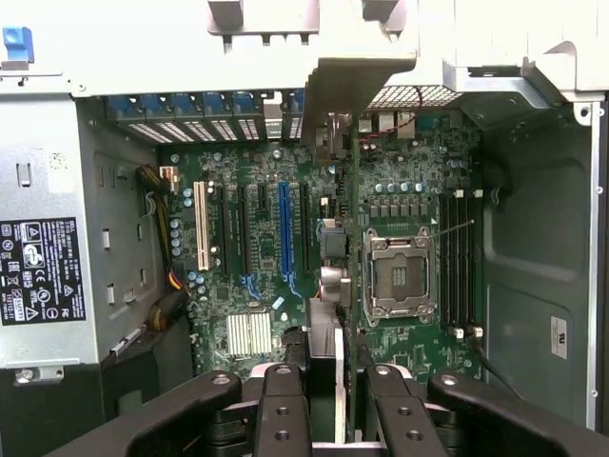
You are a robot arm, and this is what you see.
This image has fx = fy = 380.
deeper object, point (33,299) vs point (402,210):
point (402,210)
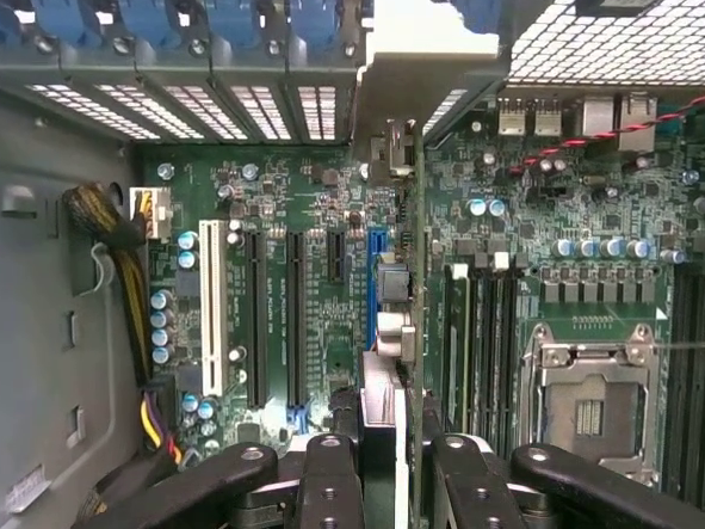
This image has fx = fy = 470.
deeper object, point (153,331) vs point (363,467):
point (153,331)
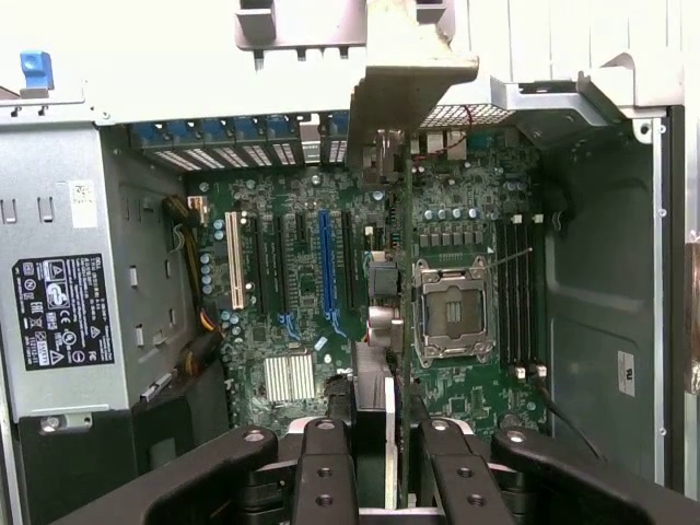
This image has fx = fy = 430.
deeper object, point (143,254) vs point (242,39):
point (242,39)
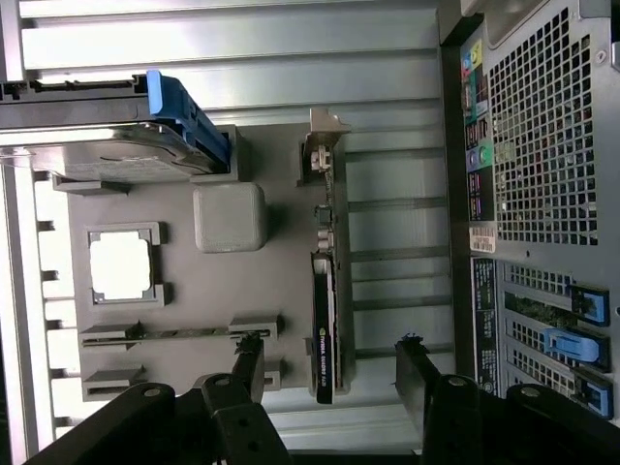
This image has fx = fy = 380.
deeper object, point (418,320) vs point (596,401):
point (418,320)
